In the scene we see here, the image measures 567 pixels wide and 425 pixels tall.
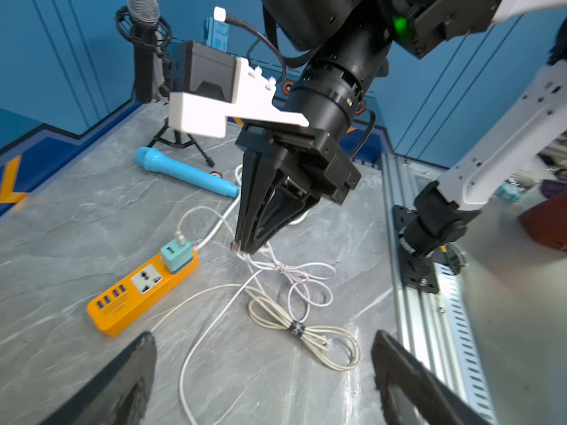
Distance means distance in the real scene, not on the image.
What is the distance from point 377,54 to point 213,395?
399mm

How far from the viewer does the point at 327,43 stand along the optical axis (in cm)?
19.0

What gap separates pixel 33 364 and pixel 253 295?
0.29m

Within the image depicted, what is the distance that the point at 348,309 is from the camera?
42.4 cm

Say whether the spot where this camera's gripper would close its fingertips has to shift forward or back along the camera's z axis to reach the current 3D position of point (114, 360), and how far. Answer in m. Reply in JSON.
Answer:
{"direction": "back", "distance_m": 0.025}

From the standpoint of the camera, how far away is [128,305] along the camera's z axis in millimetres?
320

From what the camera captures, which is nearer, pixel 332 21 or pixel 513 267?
pixel 332 21

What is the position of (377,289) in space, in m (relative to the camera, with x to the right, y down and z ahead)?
(0.174, 0.134, 0.462)

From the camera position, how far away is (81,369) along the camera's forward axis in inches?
11.45

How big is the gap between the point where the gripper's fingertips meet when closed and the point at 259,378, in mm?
292

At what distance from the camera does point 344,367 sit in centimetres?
36.5

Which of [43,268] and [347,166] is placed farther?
[43,268]

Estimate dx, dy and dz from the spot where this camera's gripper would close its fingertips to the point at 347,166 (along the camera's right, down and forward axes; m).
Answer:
(0.055, -0.082, 0.088)

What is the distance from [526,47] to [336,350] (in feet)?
2.28

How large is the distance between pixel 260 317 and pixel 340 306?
0.14 meters

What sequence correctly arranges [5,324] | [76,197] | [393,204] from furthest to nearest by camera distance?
[393,204]
[76,197]
[5,324]

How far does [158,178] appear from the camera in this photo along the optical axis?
0.51 metres

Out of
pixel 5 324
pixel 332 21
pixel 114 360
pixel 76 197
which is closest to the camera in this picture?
pixel 114 360

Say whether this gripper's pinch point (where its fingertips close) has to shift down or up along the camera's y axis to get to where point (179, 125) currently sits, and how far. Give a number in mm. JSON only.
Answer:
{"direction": "up", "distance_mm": 96}

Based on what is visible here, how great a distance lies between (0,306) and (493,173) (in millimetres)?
725

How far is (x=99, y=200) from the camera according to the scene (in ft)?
1.46

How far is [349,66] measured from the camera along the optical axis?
187 millimetres

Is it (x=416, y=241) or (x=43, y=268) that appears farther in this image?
(x=416, y=241)

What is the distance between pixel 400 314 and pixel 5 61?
78.2 cm

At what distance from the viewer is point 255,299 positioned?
1.291 ft

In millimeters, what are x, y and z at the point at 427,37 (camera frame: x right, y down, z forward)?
(103, -118, 178)

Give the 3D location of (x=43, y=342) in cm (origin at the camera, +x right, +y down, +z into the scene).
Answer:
(-32.2, 16.3, 29.8)
